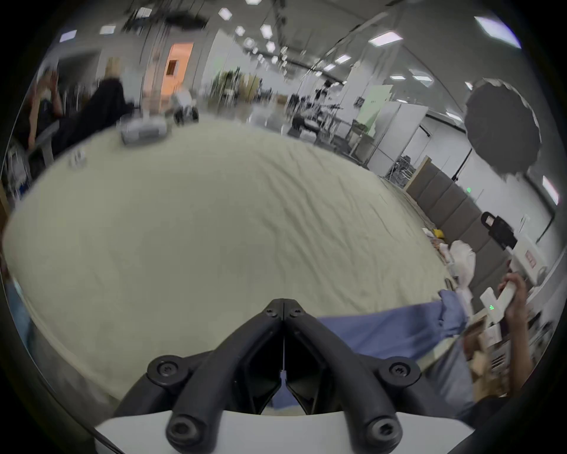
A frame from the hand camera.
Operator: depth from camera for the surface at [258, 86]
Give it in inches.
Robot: 183.4in.
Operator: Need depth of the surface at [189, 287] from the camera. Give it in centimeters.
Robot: 18.7cm.
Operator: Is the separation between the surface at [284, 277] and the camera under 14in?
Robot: Yes.
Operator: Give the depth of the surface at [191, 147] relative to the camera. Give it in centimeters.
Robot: 44.6cm.
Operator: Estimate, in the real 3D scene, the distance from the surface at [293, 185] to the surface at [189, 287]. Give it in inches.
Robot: 15.1in.
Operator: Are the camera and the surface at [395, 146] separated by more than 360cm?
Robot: No.
